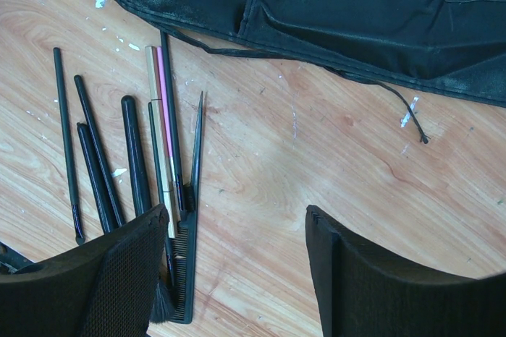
Q1. Does this frame include the brushes? True or false?
A1. True

